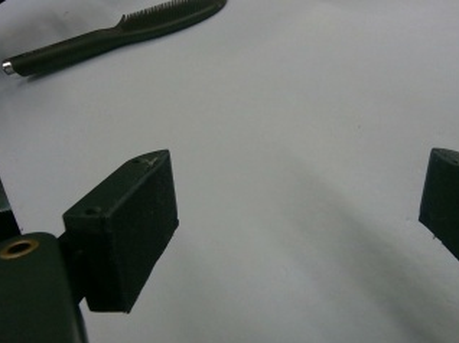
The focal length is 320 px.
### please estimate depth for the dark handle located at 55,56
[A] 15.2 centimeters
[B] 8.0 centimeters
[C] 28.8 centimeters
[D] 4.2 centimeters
[C] 28.8 centimeters

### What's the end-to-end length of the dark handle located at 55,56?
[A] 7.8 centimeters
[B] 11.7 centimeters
[B] 11.7 centimeters

